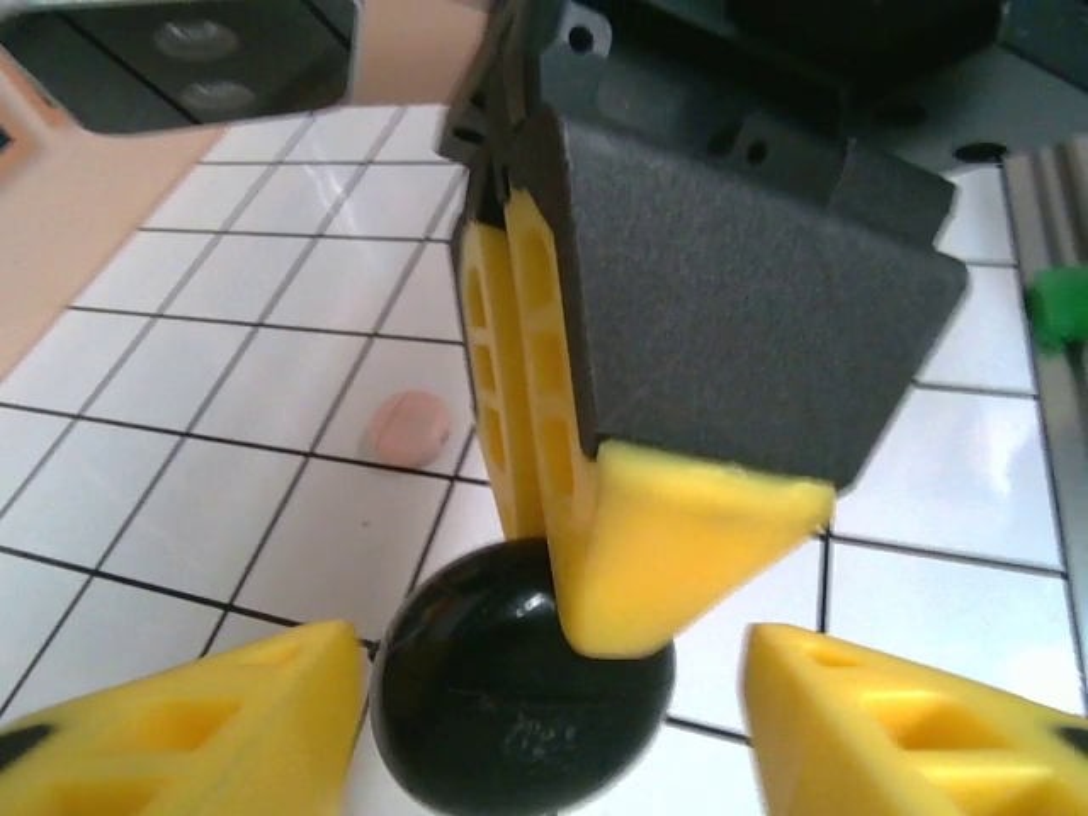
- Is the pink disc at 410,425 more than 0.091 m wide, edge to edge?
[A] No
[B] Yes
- A
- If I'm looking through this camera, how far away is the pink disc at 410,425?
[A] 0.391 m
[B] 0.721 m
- A
